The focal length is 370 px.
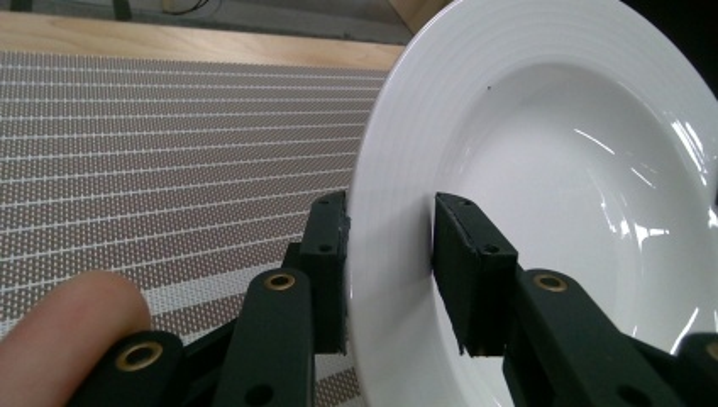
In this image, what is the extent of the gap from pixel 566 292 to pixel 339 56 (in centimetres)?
28.3

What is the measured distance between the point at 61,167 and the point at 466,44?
0.183 meters

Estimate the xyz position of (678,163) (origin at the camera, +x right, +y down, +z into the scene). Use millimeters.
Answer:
(149, -19, 171)

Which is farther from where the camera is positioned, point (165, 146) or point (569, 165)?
point (165, 146)

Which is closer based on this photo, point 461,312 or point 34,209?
point 461,312

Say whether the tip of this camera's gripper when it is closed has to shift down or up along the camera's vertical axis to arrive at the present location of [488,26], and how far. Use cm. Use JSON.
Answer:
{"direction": "up", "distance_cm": 6.3}

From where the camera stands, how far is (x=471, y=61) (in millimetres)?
113

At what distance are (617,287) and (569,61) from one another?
0.343ft

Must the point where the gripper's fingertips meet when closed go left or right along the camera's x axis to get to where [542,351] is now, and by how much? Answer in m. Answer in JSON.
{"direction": "right", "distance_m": 0.020}

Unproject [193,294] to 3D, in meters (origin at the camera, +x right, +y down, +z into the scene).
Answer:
(-0.071, 0.039, 0.157)

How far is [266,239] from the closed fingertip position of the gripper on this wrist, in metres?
0.090

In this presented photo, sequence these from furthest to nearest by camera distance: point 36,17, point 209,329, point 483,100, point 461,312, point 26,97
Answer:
point 36,17
point 26,97
point 209,329
point 483,100
point 461,312

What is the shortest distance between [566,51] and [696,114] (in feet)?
0.274

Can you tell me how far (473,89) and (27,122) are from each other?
0.205 meters

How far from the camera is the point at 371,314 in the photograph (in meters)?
0.089

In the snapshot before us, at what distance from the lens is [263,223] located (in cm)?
18.9

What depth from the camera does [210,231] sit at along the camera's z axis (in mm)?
176

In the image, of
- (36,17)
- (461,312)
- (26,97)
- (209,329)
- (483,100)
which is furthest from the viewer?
(36,17)

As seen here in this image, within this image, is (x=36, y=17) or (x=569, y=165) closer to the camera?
(x=569, y=165)

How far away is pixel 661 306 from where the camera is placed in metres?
0.166

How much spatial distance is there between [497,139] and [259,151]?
0.436 feet

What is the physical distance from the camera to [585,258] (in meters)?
0.166

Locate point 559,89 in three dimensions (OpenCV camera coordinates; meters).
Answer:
(0.081, -0.047, 0.148)

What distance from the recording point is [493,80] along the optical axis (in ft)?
0.393

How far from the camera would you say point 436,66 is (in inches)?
4.16

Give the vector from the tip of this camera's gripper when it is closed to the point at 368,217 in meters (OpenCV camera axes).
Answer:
(-0.007, -0.004, -0.020)

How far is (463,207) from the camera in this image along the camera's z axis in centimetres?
9.2
